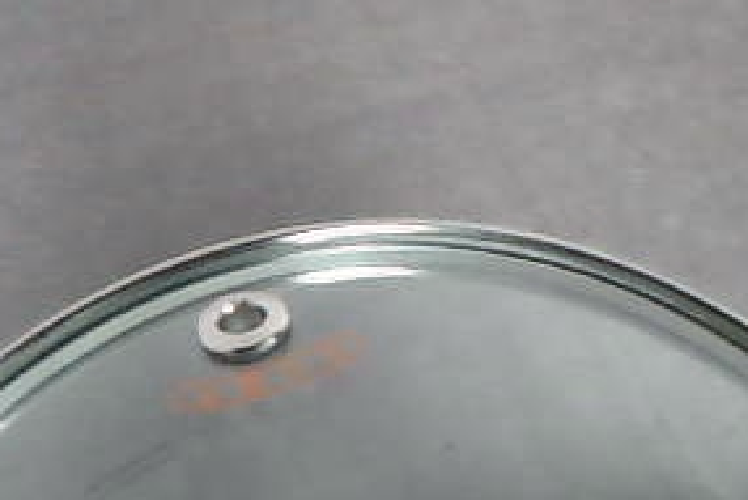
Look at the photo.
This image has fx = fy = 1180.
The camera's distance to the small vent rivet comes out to 165 millimetres.
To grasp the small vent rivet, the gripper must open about 13 millimetres.
